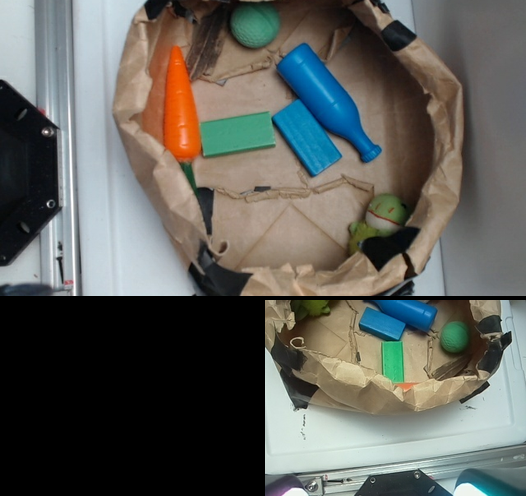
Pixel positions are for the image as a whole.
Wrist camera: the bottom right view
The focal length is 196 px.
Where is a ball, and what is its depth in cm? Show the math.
Location: (455, 336)
Edges: (454, 320), (454, 353)
Size in pixels = 353 − 320 = 33 px
Real size ≈ 4.3 cm
Distance from the camera = focal length × real size / size in pixels = 196 × 4.3 / 33 = 25.5 cm
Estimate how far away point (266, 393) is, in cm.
28.0
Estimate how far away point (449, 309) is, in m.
0.279
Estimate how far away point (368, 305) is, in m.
0.287
